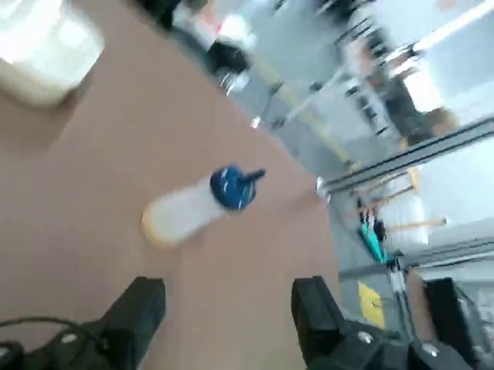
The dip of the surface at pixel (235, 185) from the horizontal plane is 12 degrees.
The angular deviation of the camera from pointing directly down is 55 degrees.
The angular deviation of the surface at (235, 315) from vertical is 90 degrees.
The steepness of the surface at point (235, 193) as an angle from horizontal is 15 degrees.
